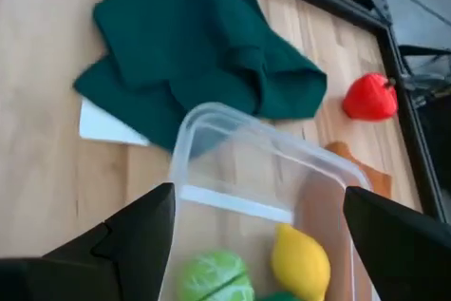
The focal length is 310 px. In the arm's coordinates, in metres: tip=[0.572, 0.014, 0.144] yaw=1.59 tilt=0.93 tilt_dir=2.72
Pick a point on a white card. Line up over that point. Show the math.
White card: at (113, 123)
Spot straight below the gripper: (149, 246)
Error right in the picture ≈ -0.038 m
Error up in the picture ≈ 0.082 m
Picture right, in the arm's axes = (cos(yaw), sin(yaw)) = (cos(1.59), sin(1.59)) = (-0.019, 1.000)
Picture up, in the arm's axes = (-sin(yaw), cos(yaw)) = (-1.000, -0.019)
Move = error right * picture right + error up * picture up = -0.038 * (-0.019, 1.000) + 0.082 * (-1.000, -0.019) = (-0.081, -0.040) m
Target = tip + move = (0.572, 0.014) + (-0.081, -0.040) = (0.491, -0.026) m
Distance to move = sqrt((-0.081)^2 + (-0.040)^2) = 0.090 m
Lined up already (within 0.02 m)? 0.090 >= 0.02, so no
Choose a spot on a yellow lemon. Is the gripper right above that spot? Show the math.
Yellow lemon: at (302, 263)
Spot straight below the gripper: (149, 246)
Error right in the picture ≈ 0.105 m
Error up in the picture ≈ -0.010 m
Picture right, in the arm's axes = (cos(yaw), sin(yaw)) = (cos(1.59), sin(1.59)) = (-0.019, 1.000)
Picture up, in the arm's axes = (-sin(yaw), cos(yaw)) = (-1.000, -0.019)
Move = error right * picture right + error up * picture up = 0.105 * (-0.019, 1.000) + (-0.010) * (-1.000, -0.019) = (0.008, 0.105) m
Target = tip + move = (0.572, 0.014) + (0.008, 0.105) = (0.580, 0.119) m
Distance to move = sqrt(0.008^2 + 0.105^2) = 0.105 m
Lined up (within 0.02 m)? 0.105 >= 0.02, so no
